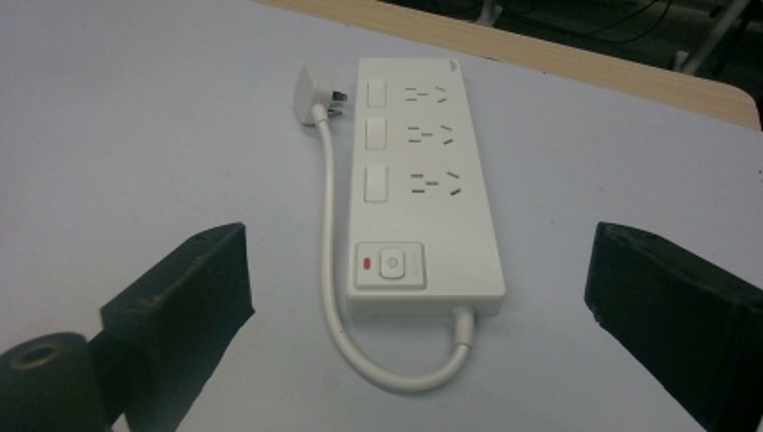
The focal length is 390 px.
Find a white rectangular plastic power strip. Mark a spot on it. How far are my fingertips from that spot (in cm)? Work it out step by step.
Where the fingertips would meet: pixel (411, 238), depth ≈ 11.2 cm
White rectangular plastic power strip: pixel (425, 261), depth ≈ 21.5 cm
Forward = object depth − fingertip depth = 21.5 − 11.2 = 10.3 cm
Right of the fingertips ≈ 1.6 cm
Down from the fingertips ≈ 1.9 cm
Total distance = √(forward² + right² + down²) = √(10.3² + 1.6² + 1.9²) = 10.6 cm
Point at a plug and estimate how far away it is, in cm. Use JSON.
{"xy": [314, 92], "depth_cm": 28.7}
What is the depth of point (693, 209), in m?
0.267
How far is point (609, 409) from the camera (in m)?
0.195
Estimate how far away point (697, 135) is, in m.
0.308
